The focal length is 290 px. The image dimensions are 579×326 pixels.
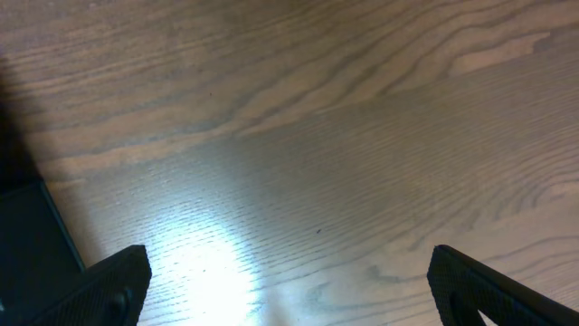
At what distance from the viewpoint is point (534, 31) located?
30.7 cm

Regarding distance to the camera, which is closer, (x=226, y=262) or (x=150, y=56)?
(x=150, y=56)

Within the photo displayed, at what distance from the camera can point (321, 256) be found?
314 millimetres

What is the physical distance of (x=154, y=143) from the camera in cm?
26.3

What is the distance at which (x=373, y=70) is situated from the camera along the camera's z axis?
0.933ft

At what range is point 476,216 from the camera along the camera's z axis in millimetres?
340

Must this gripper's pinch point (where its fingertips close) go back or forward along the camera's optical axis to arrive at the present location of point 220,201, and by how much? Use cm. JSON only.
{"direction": "forward", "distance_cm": 18.9}

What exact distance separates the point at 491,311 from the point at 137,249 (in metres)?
0.096

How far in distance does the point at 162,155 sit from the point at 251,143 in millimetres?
81

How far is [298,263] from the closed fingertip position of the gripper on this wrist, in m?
0.228

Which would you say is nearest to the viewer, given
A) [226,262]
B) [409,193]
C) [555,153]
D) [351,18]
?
[351,18]

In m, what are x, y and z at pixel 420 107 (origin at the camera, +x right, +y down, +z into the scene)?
(0.137, -0.056, 0.301)

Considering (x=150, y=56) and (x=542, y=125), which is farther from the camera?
(x=542, y=125)

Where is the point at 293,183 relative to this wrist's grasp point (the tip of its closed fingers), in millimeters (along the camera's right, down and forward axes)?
(7, -13, 198)

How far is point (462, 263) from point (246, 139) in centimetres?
22.1

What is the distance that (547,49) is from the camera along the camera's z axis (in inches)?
12.36

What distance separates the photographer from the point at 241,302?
30.8cm

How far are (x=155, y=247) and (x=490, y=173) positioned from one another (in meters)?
0.369

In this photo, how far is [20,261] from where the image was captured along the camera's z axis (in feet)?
0.702

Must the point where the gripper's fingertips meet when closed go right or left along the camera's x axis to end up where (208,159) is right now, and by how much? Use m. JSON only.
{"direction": "left", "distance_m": 0.073}

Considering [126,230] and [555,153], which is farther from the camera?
[555,153]

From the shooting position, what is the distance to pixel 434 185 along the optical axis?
322mm

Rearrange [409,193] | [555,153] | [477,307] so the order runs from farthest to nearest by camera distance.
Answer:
[555,153]
[409,193]
[477,307]

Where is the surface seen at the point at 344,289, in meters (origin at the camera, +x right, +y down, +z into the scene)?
(0.064, 0.142, 0.327)

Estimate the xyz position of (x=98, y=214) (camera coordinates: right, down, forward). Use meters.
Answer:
(-0.172, 0.048, 0.266)

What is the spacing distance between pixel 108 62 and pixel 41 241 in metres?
0.156

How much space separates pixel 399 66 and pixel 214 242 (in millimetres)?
252
